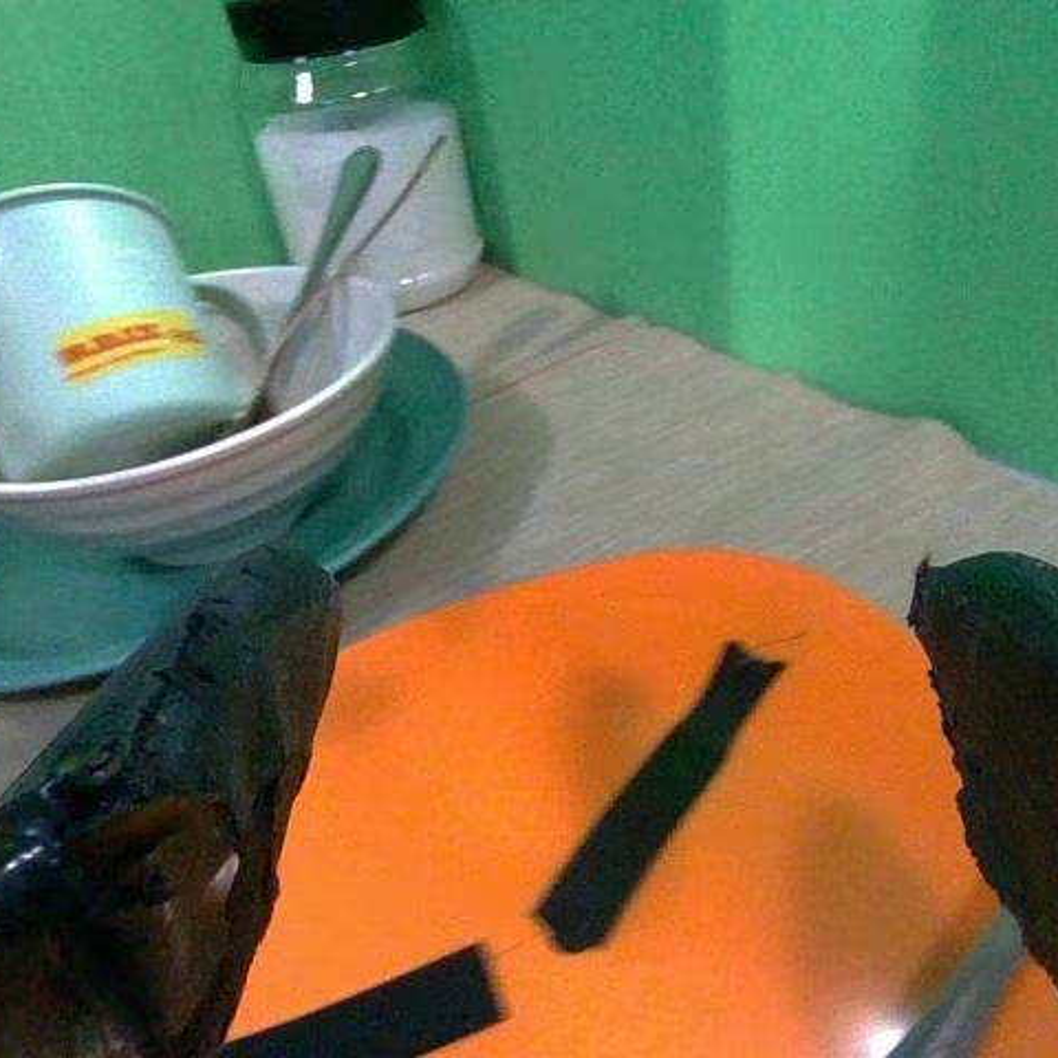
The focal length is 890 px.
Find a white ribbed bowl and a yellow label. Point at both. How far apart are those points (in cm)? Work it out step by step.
White ribbed bowl: at (223, 497), depth: about 24.4 cm
Yellow label: at (150, 336), depth: about 26.5 cm
Offset across the image: about 5.7 cm
Depth offset = 26.5 - 24.4 = 2.1 cm
Distance = sqrt(offset across the image^2 + depth offset^2) = sqrt(5.7^2 + 2.1^2) = 6.1 cm
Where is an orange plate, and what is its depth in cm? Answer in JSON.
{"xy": [812, 902], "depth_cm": 18.4}
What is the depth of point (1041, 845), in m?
0.076
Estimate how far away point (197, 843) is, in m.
0.064
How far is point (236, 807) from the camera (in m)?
0.069
